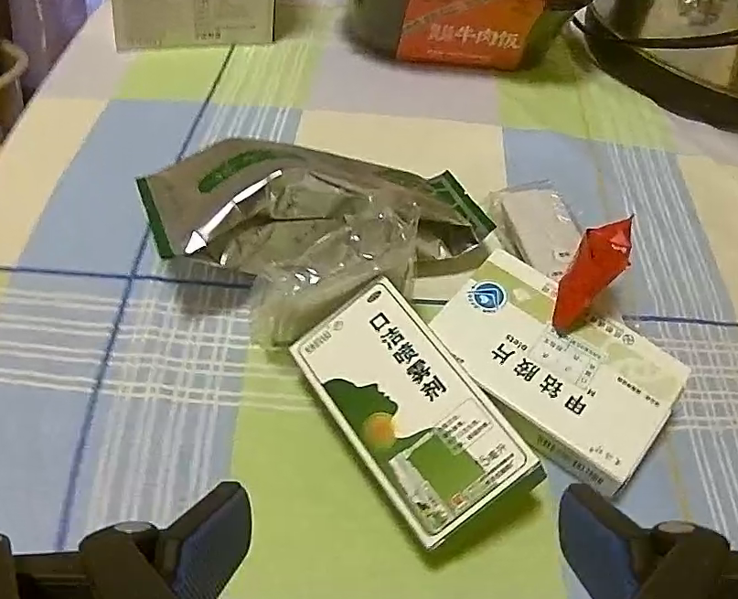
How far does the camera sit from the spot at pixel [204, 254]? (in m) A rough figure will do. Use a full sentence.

From the viewpoint of this photo, the spot at pixel [204, 254] is 0.32 meters away.

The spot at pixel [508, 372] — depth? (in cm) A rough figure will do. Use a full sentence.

From the lens, the spot at pixel [508, 372] is about 31 centimeters away.

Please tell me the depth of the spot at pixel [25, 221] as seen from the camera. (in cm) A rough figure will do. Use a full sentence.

The depth of the spot at pixel [25, 221] is 38 centimeters.

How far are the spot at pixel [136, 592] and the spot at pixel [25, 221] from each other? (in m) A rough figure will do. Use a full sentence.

The spot at pixel [136, 592] and the spot at pixel [25, 221] sit about 0.36 meters from each other.

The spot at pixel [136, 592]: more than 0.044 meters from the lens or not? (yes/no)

yes

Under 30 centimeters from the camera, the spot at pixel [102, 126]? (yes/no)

no

